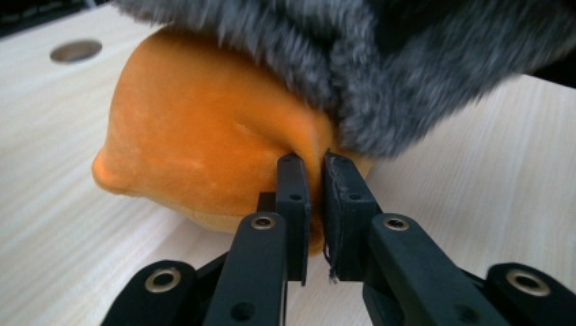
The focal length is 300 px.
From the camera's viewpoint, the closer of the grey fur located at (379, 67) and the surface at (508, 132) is the grey fur located at (379, 67).
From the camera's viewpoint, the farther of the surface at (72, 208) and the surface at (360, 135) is the surface at (72, 208).
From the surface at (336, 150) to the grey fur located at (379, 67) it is 3 centimeters.
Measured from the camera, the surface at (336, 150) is 10 centimeters away.
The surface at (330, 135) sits 10 centimeters from the camera.
